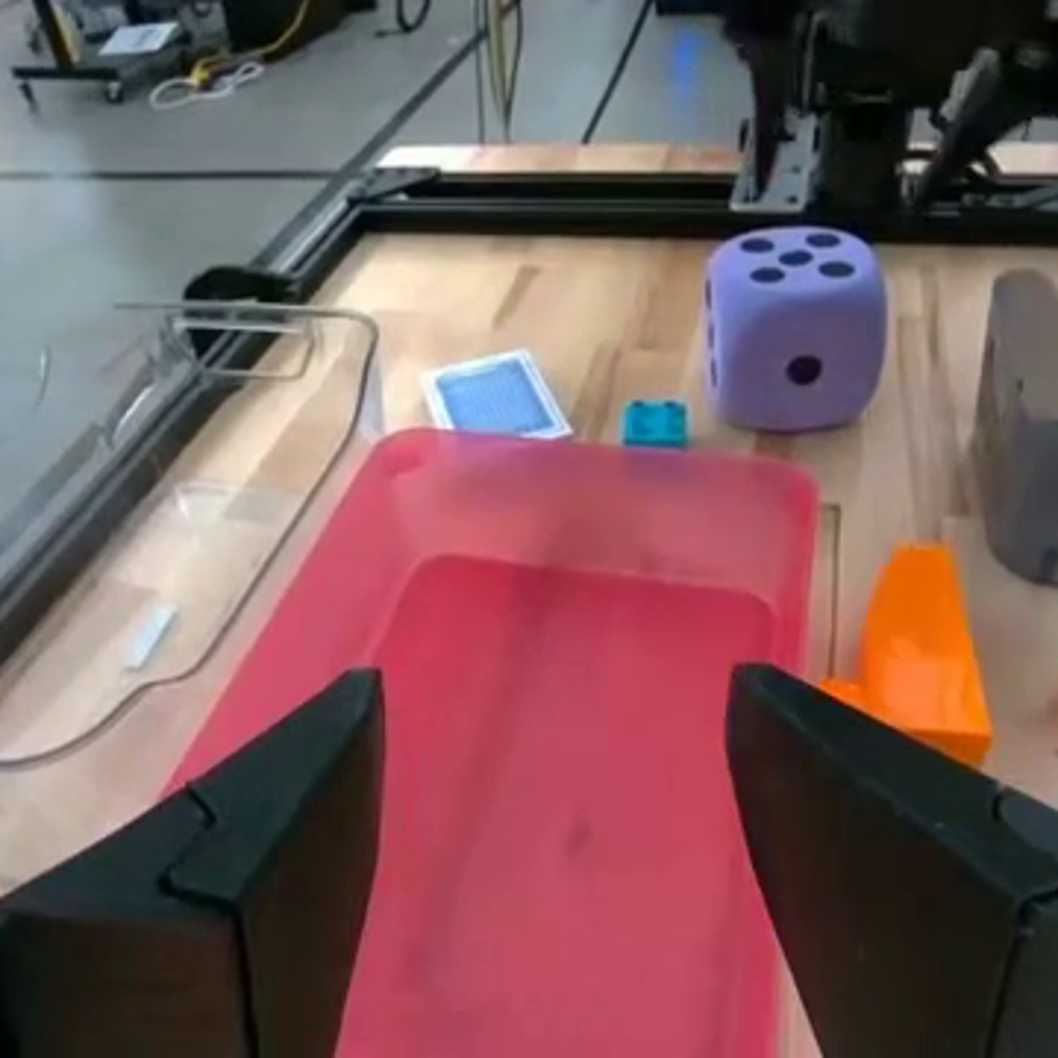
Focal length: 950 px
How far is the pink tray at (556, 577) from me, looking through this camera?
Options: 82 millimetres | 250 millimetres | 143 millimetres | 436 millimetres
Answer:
436 millimetres
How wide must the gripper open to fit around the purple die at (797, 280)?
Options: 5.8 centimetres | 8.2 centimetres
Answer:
8.2 centimetres
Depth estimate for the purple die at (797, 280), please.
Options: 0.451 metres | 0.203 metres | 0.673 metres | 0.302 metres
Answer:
0.451 metres
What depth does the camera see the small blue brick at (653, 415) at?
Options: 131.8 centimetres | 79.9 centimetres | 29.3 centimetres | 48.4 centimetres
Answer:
48.4 centimetres
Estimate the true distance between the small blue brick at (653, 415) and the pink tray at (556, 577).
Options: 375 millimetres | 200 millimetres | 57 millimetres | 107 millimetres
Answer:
107 millimetres
